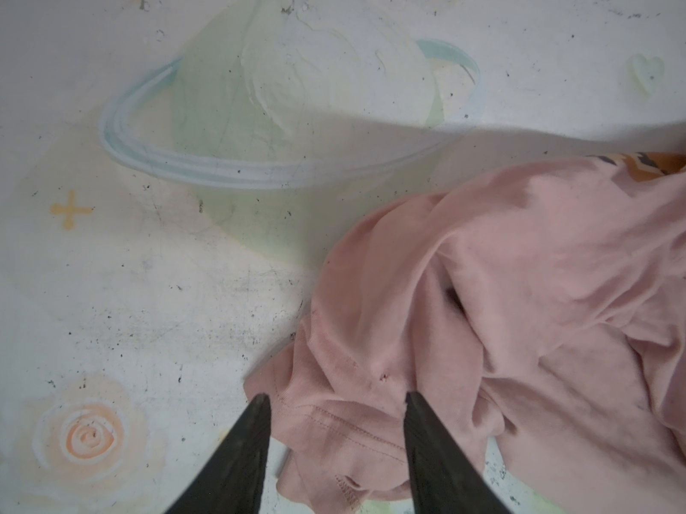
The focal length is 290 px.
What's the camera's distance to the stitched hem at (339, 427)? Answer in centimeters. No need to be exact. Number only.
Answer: 18
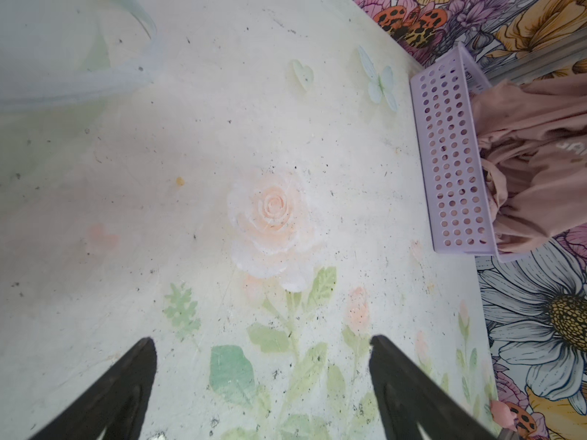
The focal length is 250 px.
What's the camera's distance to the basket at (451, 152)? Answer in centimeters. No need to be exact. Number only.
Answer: 43
